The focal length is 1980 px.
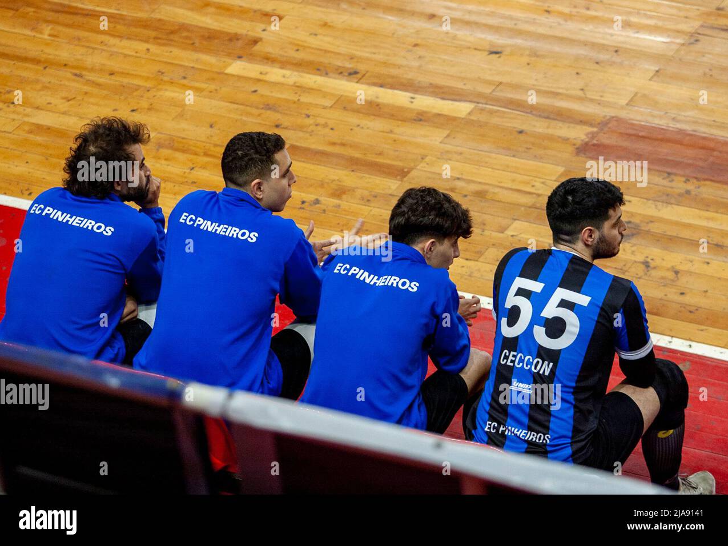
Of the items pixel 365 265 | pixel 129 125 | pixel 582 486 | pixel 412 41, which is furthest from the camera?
pixel 412 41

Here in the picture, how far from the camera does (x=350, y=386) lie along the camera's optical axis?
7.05 m

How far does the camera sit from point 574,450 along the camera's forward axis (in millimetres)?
7001

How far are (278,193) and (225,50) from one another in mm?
7576

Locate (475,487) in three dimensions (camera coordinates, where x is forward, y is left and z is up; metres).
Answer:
(4.24, -0.24, -0.46)

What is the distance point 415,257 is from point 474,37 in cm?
849

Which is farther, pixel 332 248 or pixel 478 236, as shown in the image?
pixel 478 236

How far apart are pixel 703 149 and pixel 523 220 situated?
1750mm

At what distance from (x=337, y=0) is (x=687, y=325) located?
708 centimetres

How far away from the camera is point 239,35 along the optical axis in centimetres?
1594

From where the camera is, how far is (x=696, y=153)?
43.1 feet

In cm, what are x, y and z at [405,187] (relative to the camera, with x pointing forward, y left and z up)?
(1266, -26, 55)

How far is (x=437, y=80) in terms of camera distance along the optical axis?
14735 mm

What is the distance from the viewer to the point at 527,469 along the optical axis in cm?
393

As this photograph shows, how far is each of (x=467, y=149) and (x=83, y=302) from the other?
6.04 m

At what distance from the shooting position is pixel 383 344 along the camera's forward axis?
7.03 metres

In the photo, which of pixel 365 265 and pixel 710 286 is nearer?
pixel 365 265

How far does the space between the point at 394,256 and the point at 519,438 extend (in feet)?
2.80

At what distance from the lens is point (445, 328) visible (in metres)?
7.39

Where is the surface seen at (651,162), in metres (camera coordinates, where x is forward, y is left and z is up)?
(12.99, -1.89, 0.72)

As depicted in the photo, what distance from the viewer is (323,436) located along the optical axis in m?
4.18

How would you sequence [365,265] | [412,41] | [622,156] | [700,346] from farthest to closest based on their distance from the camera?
[412,41] > [622,156] > [700,346] > [365,265]
